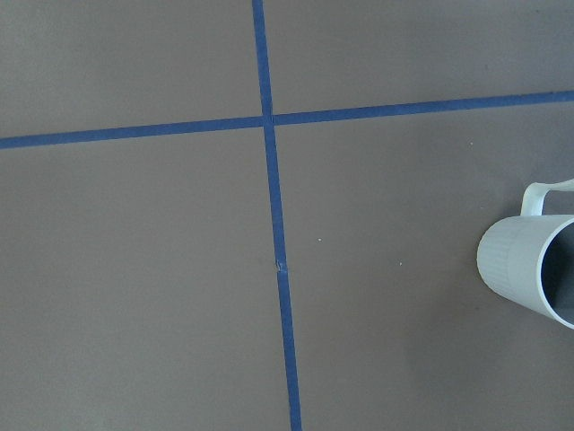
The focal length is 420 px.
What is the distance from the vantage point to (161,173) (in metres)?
0.38

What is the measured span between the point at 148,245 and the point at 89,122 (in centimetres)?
12.2

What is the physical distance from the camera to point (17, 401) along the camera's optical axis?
0.38m

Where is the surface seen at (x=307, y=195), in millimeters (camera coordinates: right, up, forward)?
(18, 21, 381)

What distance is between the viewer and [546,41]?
1.261ft

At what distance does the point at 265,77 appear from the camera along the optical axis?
0.38 meters

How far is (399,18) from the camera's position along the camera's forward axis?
0.38 meters

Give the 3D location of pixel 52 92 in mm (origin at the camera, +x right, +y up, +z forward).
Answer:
(-210, 112, 372)

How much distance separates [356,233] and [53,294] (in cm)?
28.0

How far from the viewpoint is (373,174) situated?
0.38 meters

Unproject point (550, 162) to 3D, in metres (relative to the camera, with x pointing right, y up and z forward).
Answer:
(0.244, 0.051, 0.387)

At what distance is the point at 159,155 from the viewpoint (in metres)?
0.38

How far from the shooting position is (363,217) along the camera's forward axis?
1.255 ft

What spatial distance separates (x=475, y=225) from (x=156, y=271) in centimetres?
29.5

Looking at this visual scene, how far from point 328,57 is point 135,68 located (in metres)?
0.17

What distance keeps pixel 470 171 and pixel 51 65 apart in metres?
0.39

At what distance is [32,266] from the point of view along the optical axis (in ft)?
1.23

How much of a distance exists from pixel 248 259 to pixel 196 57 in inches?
7.40
